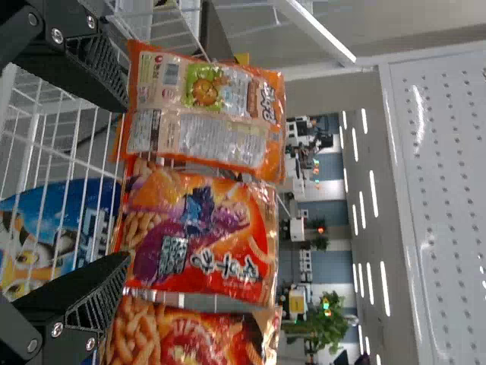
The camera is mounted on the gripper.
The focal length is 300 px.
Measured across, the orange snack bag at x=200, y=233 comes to 19.9 cm.
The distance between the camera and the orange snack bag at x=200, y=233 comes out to 36.1 cm.
